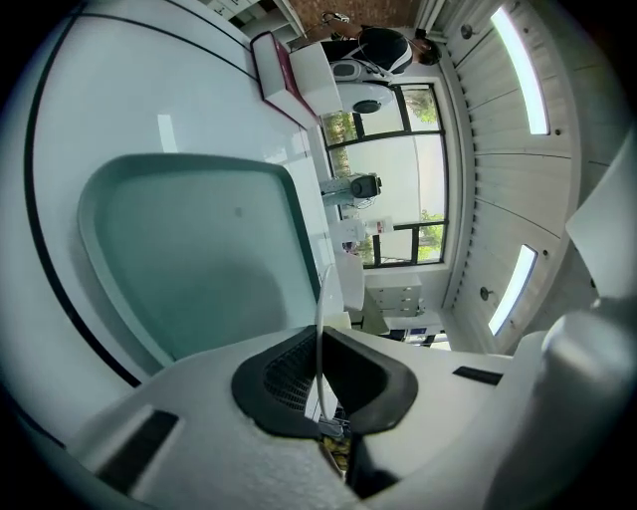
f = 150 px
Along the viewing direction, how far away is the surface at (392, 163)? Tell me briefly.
About 2.37 m from the camera.
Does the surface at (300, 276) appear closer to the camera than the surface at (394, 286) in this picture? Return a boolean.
true
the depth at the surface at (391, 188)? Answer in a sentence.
It's about 2.58 m away.
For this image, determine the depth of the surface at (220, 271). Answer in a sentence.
The surface at (220, 271) sits about 0.12 m away.
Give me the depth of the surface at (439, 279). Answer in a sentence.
It's roughly 2.73 m from the lens.
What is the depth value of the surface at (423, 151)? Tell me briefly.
2.10 m.
